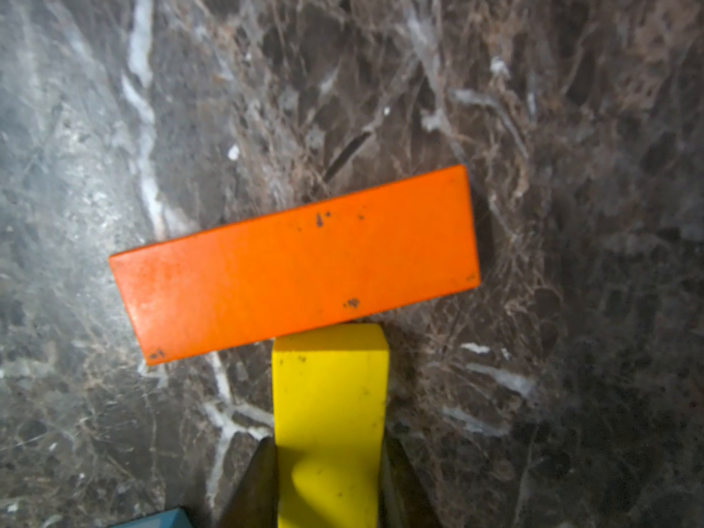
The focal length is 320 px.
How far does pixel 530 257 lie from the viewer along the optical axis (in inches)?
3.88

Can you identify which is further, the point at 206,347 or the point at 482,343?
the point at 482,343

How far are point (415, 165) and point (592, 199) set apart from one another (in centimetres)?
5.1

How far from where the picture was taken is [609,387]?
111mm

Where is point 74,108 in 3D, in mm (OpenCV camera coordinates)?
(-73, -38, 78)

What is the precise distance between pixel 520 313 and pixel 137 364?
0.390 feet

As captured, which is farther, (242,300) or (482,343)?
(482,343)

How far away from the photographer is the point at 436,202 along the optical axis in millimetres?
78

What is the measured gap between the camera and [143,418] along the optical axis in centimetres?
9.7

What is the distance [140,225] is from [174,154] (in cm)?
2.1

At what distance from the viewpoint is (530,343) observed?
0.105 meters

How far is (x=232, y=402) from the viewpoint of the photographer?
9.9 centimetres

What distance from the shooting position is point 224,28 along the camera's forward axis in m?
0.078

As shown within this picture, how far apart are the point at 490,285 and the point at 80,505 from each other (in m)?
0.154

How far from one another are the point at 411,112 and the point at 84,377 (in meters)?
0.122

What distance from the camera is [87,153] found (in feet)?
0.263

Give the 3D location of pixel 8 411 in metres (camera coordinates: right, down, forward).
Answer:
(-0.111, 0.045, 0.093)

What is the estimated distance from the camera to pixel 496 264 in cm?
9.8

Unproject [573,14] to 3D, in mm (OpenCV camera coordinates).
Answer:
(54, -58, 86)

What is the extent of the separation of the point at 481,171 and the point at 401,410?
0.236 ft
